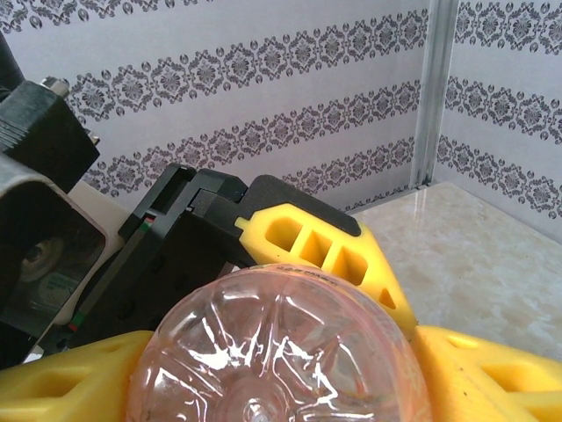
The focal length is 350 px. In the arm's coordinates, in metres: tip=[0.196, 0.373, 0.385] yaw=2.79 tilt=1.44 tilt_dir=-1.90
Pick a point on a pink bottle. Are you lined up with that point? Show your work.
Pink bottle: at (274, 343)
Where the gripper would land, going straight down: (283, 345)
Offset right in the image ≈ -0.001 m
Offset up in the image ≈ -0.008 m
Image right, in the arm's axes = (cos(yaw), sin(yaw)) = (cos(2.79), sin(2.79)) = (-0.939, 0.344)
Image up, in the arm's axes = (-sin(yaw), cos(yaw)) = (-0.344, -0.939)
Move = offset right × image right + offset up × image up = -0.001 × (-0.939, 0.344) + (-0.008) × (-0.344, -0.939) = (0.004, 0.007) m
Goal = tip + move = (0.196, 0.373) + (0.004, 0.007) = (0.200, 0.380) m
Length of the move = √(0.004² + 0.007²) = 0.008 m
Lined up (within 0.02 m)? 0.008 < 0.02, so yes
